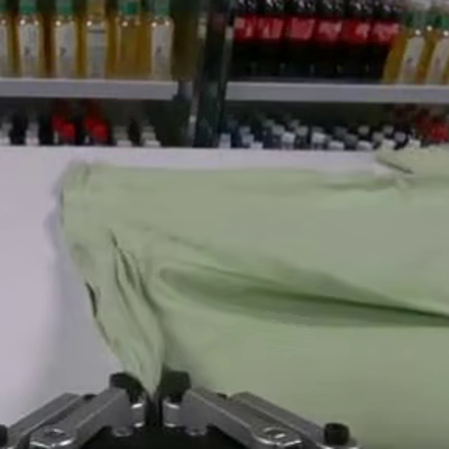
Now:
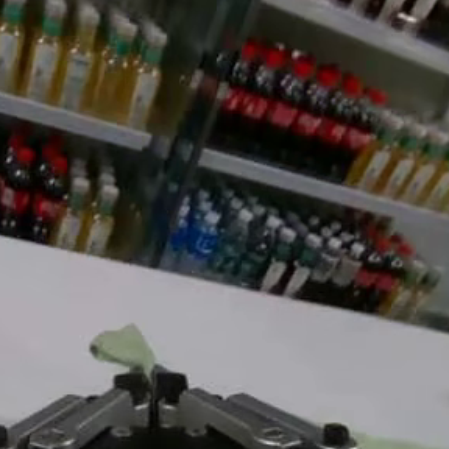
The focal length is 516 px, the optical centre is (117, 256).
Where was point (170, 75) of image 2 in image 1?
[183, 22]
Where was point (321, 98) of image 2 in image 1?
[336, 2]
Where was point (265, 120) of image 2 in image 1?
[284, 39]
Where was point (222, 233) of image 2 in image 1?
hidden
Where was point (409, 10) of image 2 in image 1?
out of view
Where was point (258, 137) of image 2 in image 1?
[281, 58]
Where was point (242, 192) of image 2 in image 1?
[283, 119]
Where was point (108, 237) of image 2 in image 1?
hidden
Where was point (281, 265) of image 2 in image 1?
hidden
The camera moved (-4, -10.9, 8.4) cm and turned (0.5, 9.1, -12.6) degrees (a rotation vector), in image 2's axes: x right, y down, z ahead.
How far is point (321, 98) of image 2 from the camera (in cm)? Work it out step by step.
In image 1: (336, 2)
Lens distortion: small
Without the rotation = (336, 2) rotated by (-0.5, -9.1, 12.6) degrees = (290, 64)
Parallax in y = 64 - 98 = -34 px
Pixels from centre = 64 - 256 = -192 px
Depth = (focal length × move down - pixels from centre × move ahead) / parallax = (516 × (-10.9) - (-192) × 8.4) / (-34) = (-5624.4 - (-1612.8)) / (-34) = -4011.6 / (-34) = 118.0 cm
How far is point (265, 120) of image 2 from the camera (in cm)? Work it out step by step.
In image 1: (284, 39)
Lens distortion: small
Without the rotation = (284, 39) rotated by (-0.5, -9.1, 12.6) degrees = (238, 84)
Parallax in y = 84 - 120 = -36 px
Pixels from centre = 84 - 256 = -172 px
Depth = (focal length × move down - pixels from centre × move ahead) / parallax = (516 × (-10.9) - (-172) × 8.4) / (-36) = (-5624.4 - (-1444.8)) / (-36) = -4179.6 / (-36) = 116.1 cm
